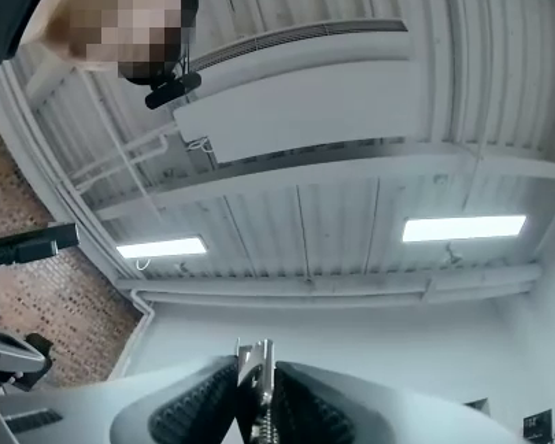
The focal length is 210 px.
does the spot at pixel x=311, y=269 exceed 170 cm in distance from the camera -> yep
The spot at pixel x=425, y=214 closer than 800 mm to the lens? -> nope
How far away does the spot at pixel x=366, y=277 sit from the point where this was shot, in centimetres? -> 196.3 cm
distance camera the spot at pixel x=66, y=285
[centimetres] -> 160.9 cm
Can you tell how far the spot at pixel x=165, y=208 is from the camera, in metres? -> 2.059 m
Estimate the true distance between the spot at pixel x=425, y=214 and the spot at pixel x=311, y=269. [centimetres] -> 134.0 cm
